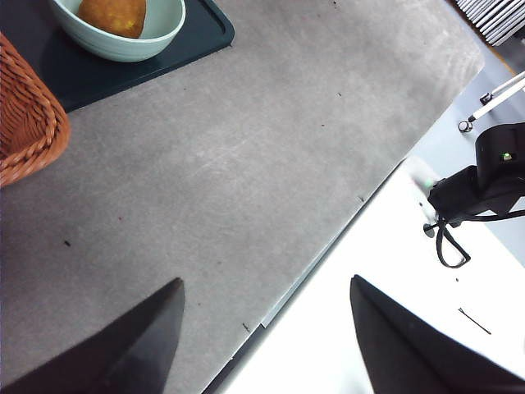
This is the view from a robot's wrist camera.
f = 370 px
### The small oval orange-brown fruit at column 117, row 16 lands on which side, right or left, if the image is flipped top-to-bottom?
Left.

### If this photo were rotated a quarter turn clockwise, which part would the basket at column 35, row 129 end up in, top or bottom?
Top.

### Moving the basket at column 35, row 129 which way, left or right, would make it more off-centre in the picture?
Left.

